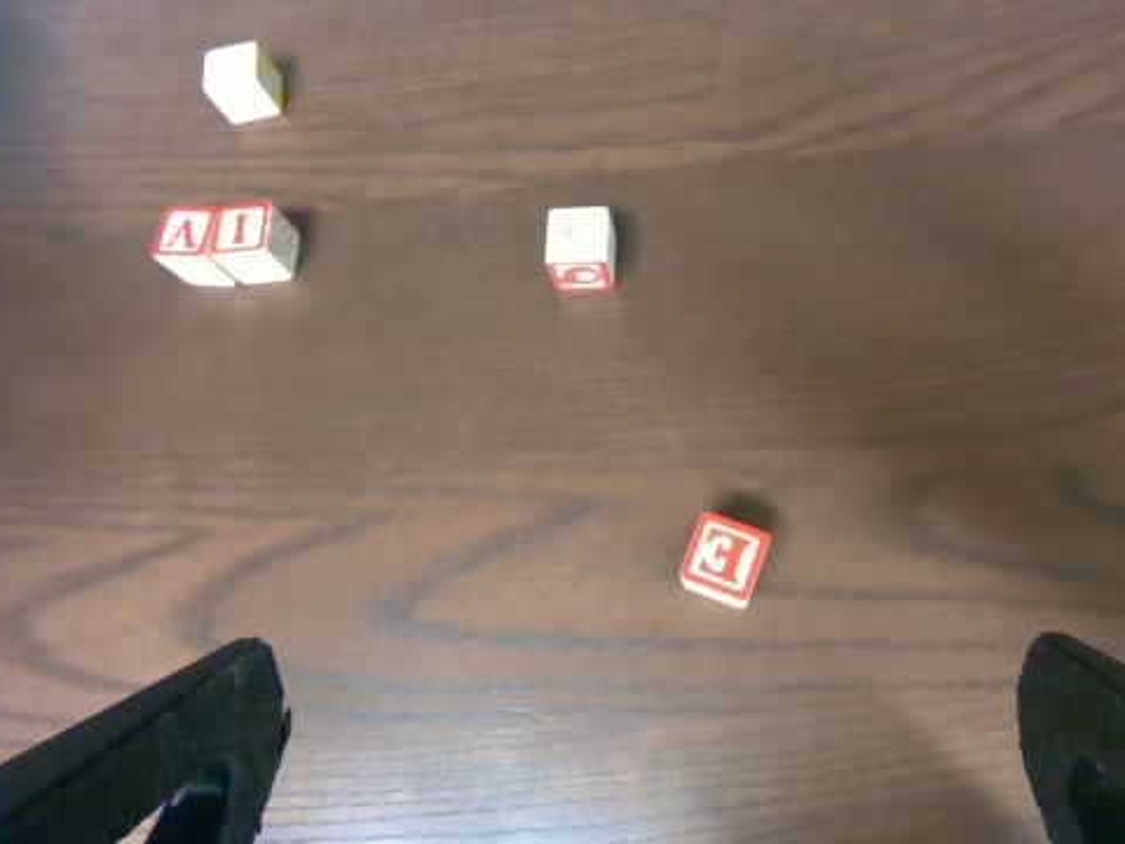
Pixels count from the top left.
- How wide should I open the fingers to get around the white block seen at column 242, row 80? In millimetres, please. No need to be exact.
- approx. 41 mm
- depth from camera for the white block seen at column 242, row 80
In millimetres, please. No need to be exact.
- approx. 427 mm
